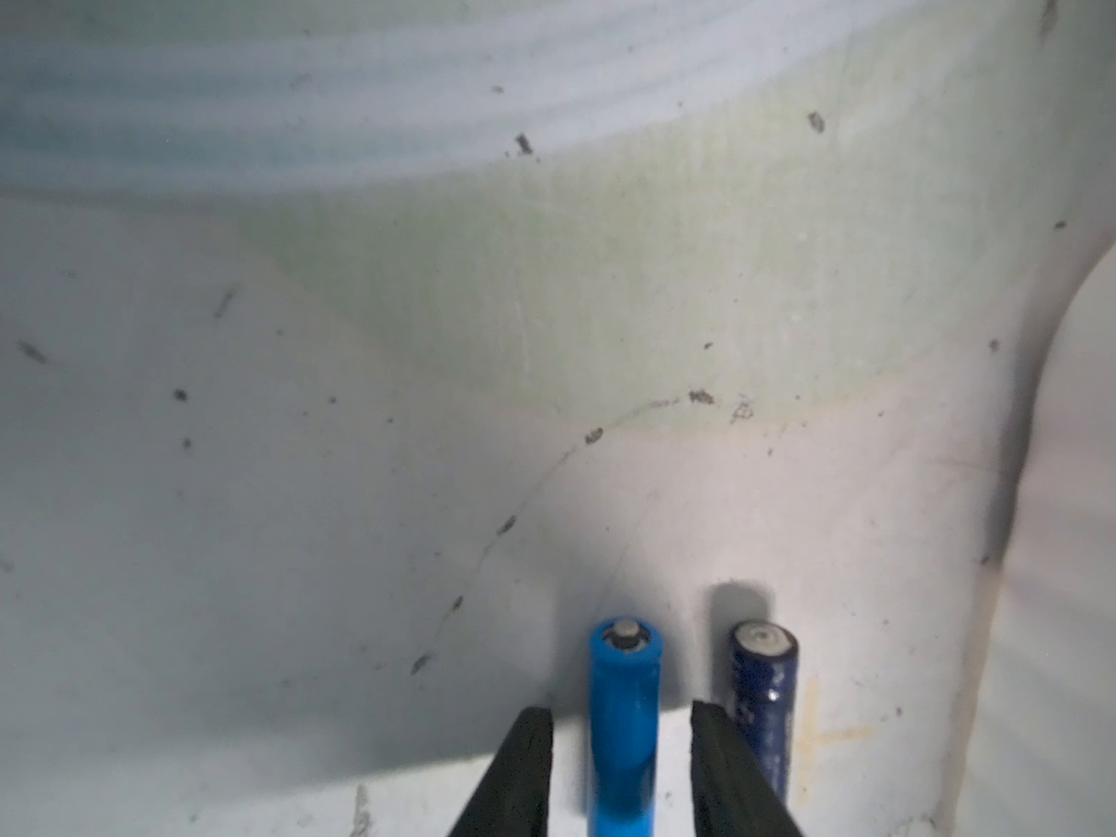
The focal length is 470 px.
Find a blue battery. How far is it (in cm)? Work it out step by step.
Position in the image: (623, 644)
Edge pixels: (589, 726), (657, 727)
Size in pixels = √((657 - 589)² + (727 - 726)²) = 68 px
Actual size ≈ 1.3 cm
Distance = focal length · actual size / size in pixels = 470 · 1.3 / 68 = 9.0 cm
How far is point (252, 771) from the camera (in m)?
0.09
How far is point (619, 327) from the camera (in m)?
0.08
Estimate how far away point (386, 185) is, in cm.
7.3
